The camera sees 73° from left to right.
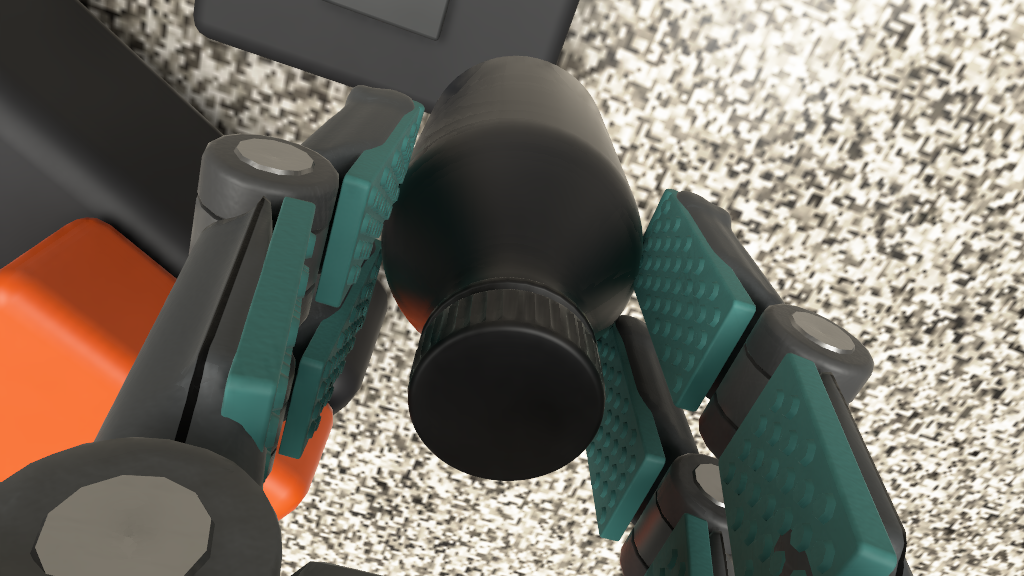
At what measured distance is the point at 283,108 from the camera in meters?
0.41

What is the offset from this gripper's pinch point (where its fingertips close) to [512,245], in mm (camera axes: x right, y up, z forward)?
(1, 9, -15)

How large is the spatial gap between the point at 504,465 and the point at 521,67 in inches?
4.49

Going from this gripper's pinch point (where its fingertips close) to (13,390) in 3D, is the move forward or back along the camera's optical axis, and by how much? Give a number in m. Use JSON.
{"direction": "forward", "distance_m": 0.137}

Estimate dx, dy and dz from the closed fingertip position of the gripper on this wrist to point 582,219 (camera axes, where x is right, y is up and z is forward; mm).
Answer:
(14, 14, -8)

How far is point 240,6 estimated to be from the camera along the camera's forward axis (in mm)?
335

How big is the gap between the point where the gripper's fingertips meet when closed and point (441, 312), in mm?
31

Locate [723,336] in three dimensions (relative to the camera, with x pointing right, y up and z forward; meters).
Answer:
(0.030, -0.007, 0.099)

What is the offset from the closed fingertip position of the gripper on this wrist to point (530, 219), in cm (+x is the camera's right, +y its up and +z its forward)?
(0.4, 1.3, -1.2)

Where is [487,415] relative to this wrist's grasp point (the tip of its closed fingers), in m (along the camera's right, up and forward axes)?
(-0.002, -0.016, -0.033)

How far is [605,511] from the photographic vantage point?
119 millimetres

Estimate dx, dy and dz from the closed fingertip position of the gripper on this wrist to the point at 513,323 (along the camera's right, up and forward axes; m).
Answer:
(0.001, -0.003, -0.039)

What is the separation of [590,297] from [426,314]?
3.0 cm

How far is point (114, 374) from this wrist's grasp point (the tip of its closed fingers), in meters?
0.20

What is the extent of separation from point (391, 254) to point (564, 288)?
0.125ft

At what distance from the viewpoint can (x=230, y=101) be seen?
0.41 metres

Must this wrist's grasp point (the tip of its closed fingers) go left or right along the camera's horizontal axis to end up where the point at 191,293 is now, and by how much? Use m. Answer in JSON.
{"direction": "left", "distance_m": 0.029}

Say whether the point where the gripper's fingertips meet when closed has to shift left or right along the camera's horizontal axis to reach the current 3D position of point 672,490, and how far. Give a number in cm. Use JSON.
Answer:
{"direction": "right", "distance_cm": 2.6}

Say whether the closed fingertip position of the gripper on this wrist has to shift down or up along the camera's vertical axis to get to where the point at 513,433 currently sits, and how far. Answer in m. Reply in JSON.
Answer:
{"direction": "down", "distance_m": 0.019}

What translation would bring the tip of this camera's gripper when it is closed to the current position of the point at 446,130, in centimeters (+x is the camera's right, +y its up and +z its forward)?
(-1.2, 3.3, 0.8)
